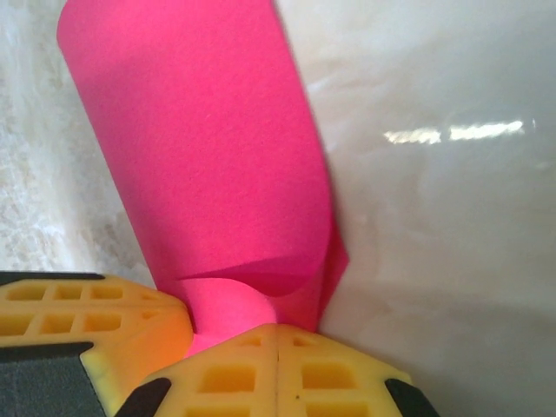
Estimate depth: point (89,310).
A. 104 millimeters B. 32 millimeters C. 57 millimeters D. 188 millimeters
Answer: A
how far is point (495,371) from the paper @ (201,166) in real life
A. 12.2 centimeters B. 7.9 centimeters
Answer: B
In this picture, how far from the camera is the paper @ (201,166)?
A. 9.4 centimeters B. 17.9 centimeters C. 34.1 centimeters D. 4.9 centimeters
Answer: A
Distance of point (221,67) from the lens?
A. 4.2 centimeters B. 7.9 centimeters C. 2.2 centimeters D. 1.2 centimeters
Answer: B
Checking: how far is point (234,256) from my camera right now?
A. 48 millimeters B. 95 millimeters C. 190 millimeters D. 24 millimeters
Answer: B
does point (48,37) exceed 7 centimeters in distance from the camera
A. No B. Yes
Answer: B
